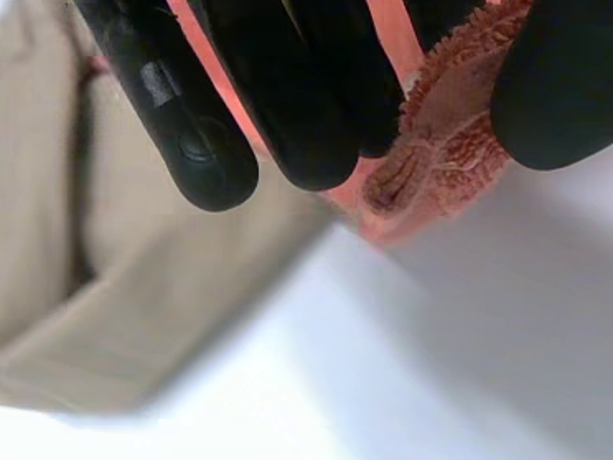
Depth-wise, of the spot at pixel x=71, y=378 and the spot at pixel x=480, y=236, the nearer is the spot at pixel x=480, y=236.
The distance between the lens and the spot at pixel x=473, y=404 is 0.234 meters.
In the depth comparison of the spot at pixel x=485, y=262 and the spot at pixel x=256, y=230, the closer one is the spot at pixel x=485, y=262.
The spot at pixel x=12, y=205 lies at roughly 0.347 meters from the camera.
The spot at pixel x=172, y=309 is at a depth of 0.308 meters.
The spot at pixel x=480, y=236 lies at a distance from the spot at pixel x=71, y=378 of about 0.202 meters.
